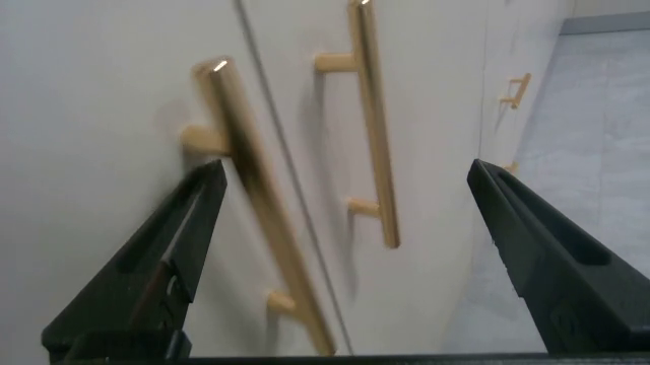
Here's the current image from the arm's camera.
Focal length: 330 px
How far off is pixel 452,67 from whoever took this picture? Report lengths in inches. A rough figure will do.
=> 14 inches
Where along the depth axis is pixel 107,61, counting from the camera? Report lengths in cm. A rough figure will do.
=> 9 centimeters
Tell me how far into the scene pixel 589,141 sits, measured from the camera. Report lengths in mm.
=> 1163 millimeters
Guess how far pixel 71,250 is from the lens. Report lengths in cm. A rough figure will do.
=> 9 centimeters
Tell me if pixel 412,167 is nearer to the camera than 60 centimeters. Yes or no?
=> Yes
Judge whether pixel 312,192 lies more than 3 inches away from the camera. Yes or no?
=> Yes
